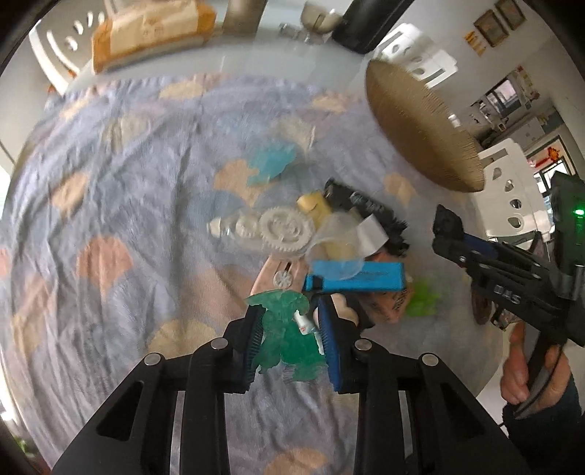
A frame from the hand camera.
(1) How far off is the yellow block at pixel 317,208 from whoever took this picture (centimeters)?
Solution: Approximately 19.1 centimeters.
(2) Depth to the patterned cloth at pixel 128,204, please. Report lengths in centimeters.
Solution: That's 14.4 centimeters.
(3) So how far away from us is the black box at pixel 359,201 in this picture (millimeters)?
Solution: Depth: 210 millimeters.
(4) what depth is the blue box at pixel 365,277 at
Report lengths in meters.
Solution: The camera is 0.165 meters from the blue box at pixel 365,277.
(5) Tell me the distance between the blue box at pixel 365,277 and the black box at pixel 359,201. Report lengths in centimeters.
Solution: It comes to 8.1 centimeters.
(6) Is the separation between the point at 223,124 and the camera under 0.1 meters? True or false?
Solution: false
